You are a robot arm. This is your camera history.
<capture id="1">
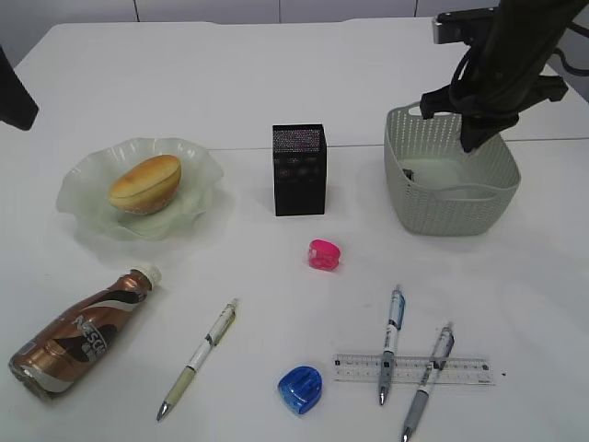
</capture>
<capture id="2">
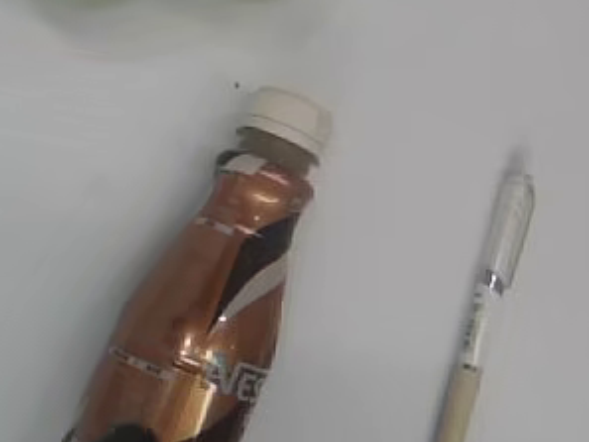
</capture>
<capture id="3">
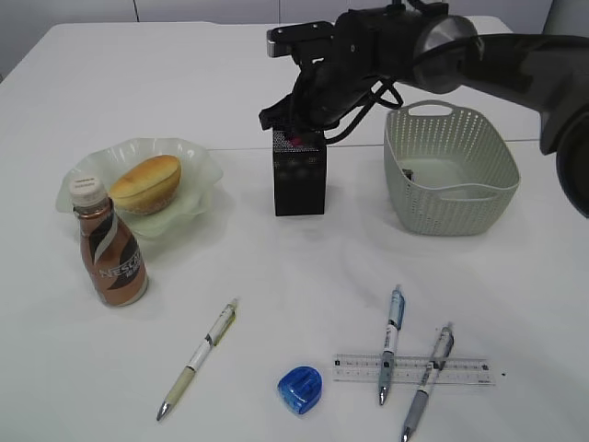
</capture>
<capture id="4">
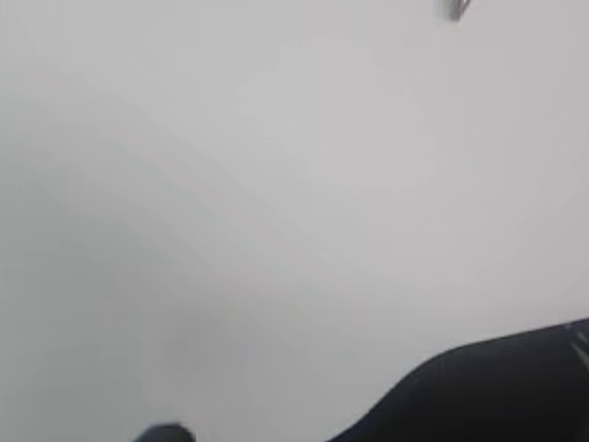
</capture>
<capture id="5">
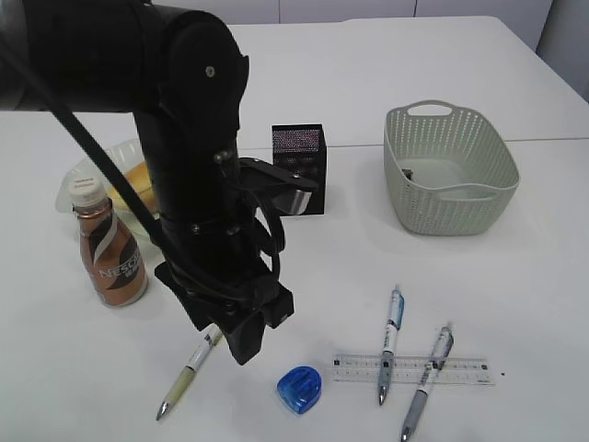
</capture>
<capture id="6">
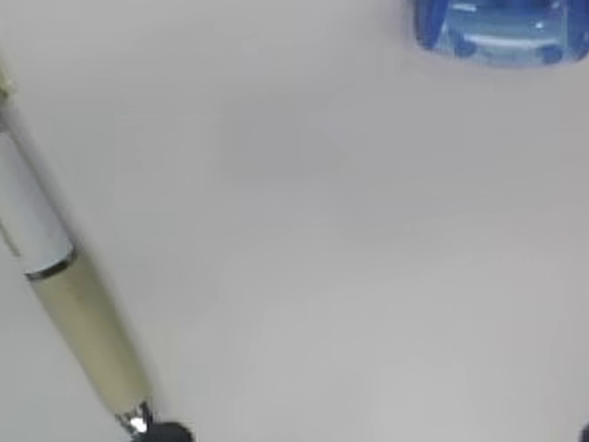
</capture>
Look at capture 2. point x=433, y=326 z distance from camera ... 402 mm
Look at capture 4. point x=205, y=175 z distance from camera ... 312 mm
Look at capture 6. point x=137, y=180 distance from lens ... 213 mm
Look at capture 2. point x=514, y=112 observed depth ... 410 mm
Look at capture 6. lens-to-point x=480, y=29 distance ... 189 mm
